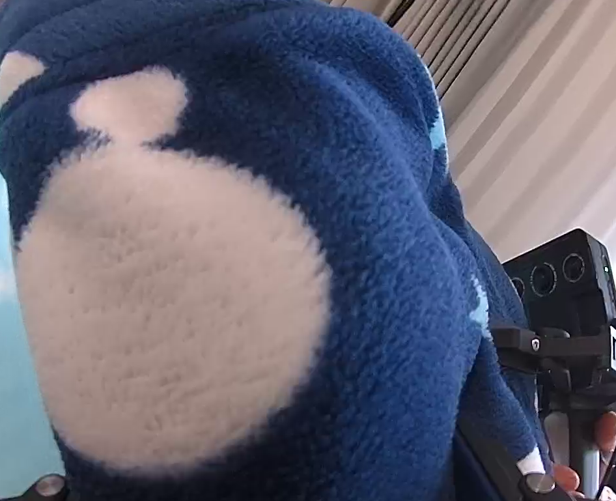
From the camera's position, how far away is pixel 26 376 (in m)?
0.26

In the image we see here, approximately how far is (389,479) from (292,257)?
4.6cm

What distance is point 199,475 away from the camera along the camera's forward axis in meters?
0.06

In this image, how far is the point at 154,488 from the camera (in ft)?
0.19

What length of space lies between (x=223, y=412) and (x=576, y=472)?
20.7 cm

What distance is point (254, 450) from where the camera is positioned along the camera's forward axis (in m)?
0.06

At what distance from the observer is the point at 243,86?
75 millimetres

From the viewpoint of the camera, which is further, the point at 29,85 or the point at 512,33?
the point at 512,33

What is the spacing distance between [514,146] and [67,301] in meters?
1.29

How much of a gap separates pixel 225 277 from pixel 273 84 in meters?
0.04

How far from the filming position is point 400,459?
0.07 metres

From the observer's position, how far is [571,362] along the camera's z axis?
15.7 cm

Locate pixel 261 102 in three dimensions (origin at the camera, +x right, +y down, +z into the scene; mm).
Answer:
(-9, -29, 74)

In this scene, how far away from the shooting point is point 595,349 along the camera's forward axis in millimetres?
146

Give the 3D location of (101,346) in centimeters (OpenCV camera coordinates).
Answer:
(-3.5, 1.5, 6.1)

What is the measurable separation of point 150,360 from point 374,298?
0.129ft

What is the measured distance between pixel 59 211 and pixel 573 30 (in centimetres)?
145.9

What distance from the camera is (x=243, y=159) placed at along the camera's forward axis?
0.07m

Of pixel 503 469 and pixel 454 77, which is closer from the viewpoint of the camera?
pixel 503 469

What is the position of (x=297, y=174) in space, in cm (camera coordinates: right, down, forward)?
(-0.2, -1.3, 7.0)
